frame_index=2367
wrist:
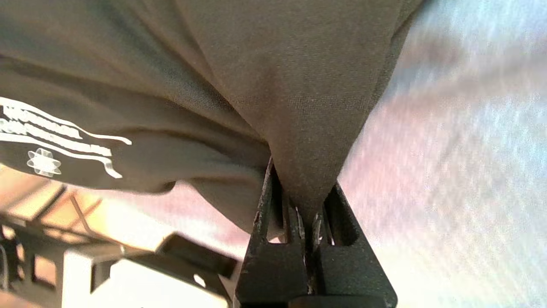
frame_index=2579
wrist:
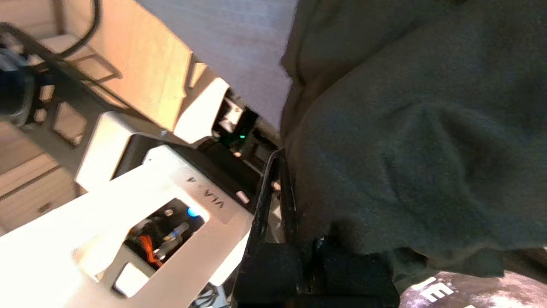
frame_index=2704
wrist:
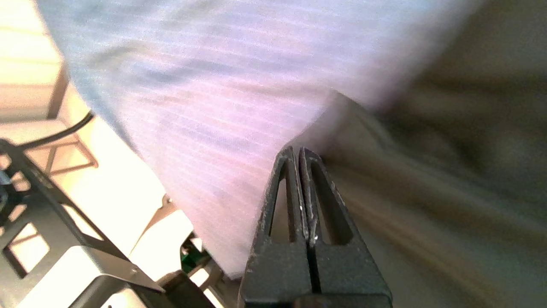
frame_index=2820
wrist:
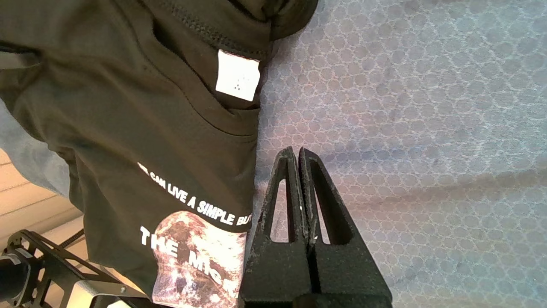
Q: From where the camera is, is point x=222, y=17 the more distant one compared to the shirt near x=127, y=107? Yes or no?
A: no
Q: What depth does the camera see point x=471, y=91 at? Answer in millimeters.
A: 143 mm
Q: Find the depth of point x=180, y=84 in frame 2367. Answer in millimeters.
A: 139 mm
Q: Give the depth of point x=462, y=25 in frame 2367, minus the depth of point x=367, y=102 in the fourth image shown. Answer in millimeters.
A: -52 mm
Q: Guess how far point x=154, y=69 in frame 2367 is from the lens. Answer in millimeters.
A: 137 mm
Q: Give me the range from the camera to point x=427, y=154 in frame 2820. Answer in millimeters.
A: 159 mm
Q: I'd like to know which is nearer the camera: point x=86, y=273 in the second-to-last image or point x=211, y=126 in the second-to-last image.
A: point x=211, y=126 in the second-to-last image
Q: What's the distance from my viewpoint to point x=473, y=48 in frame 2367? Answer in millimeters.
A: 119 mm
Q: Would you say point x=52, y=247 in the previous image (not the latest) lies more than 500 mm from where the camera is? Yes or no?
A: no
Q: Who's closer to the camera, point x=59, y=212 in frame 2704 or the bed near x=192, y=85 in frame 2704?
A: the bed near x=192, y=85 in frame 2704
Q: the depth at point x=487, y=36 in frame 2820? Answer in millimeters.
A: 135 mm
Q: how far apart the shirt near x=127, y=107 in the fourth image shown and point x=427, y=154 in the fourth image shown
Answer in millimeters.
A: 200 mm
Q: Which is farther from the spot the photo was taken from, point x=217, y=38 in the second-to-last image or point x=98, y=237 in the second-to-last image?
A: point x=98, y=237 in the second-to-last image
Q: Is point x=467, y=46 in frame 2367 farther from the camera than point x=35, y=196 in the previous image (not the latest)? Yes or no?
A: no
